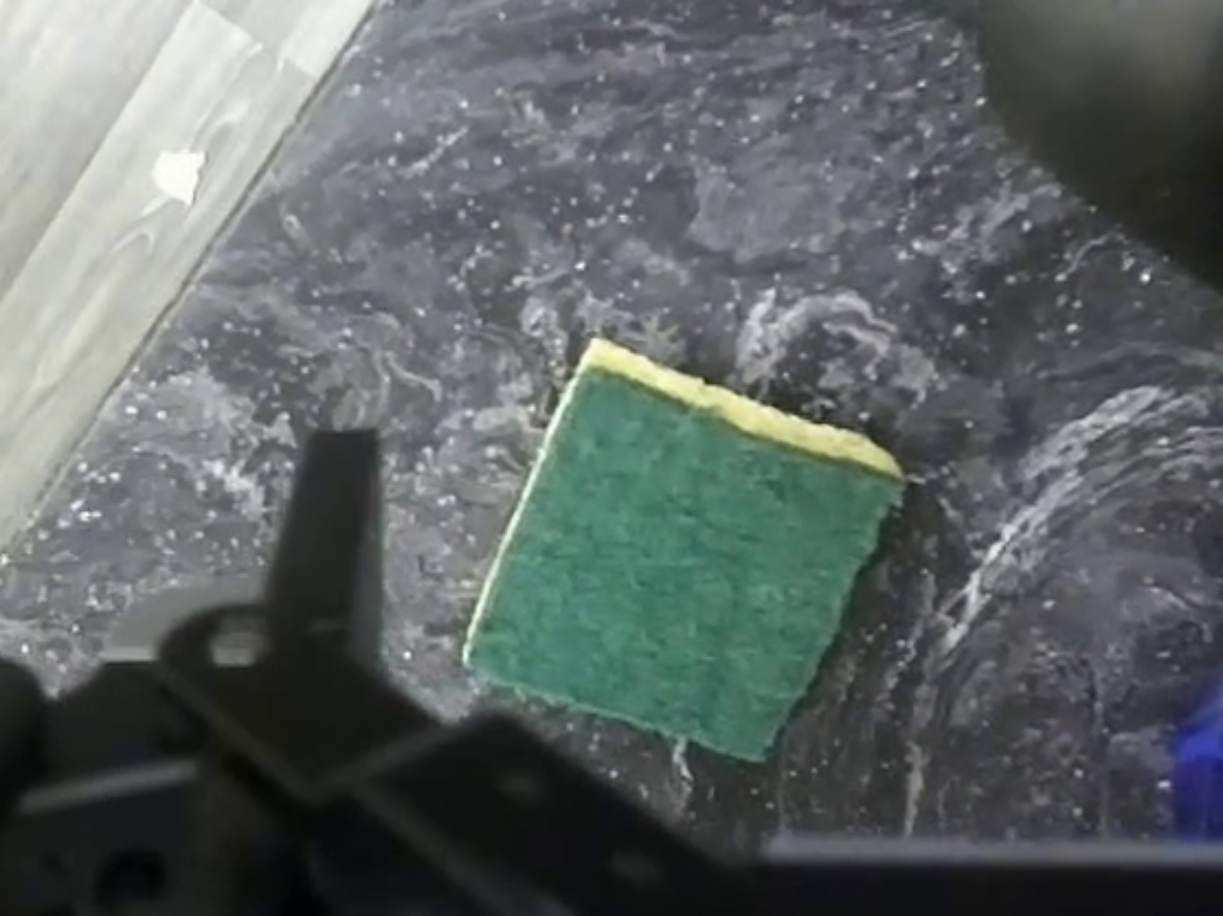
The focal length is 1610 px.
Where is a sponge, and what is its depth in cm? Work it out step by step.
Position in the image: (699, 515)
Endpoints: (520, 499), (838, 621)
Size in the image = √((838 − 520)² + (621 − 499)²) = 341 px
Real size ≈ 7.2 cm
Depth = focal length × real size ÷ size in the image = 1610 × 7.2 ÷ 341 = 34.0 cm
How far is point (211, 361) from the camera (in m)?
0.35
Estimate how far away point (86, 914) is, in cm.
11.0
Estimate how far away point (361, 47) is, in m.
0.32
